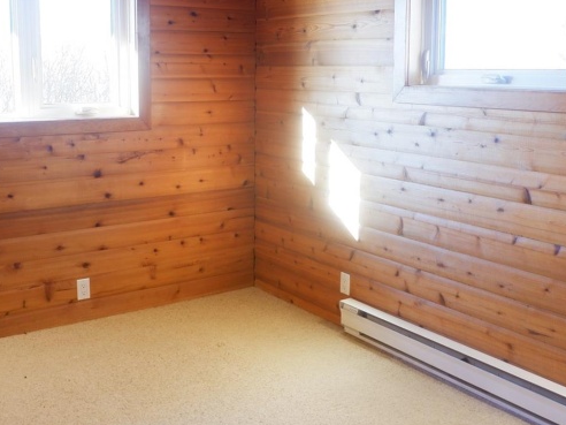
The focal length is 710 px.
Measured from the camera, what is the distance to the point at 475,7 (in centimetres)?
305

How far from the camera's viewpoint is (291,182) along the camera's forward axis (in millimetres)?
4015

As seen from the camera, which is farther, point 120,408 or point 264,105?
point 264,105

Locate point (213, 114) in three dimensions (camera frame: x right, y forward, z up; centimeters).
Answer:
(-41, 407, 57)

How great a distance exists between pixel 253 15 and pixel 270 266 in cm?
150

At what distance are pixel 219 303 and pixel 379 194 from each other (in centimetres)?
123

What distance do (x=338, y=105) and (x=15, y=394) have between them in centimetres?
203

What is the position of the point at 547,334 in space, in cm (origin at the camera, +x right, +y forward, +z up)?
(102, 278, -47)

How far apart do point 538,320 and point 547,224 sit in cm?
39

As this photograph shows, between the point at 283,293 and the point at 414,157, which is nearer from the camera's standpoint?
the point at 414,157

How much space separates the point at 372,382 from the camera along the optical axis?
3134 millimetres

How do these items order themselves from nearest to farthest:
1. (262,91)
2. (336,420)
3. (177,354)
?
(336,420)
(177,354)
(262,91)

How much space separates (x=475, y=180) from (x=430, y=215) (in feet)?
1.01

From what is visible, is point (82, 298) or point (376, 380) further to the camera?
point (82, 298)

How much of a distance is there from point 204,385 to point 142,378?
0.29m

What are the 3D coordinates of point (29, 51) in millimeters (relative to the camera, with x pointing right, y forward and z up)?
(-1266, 3451, 803)

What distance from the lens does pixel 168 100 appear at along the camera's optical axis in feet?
12.7

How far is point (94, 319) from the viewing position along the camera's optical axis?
3837 millimetres

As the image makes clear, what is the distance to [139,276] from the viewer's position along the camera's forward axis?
397cm

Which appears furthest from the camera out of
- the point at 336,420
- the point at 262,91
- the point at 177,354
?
the point at 262,91

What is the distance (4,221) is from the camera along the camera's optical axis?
137 inches

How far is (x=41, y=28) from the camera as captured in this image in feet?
11.4

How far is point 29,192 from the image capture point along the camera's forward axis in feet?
11.6
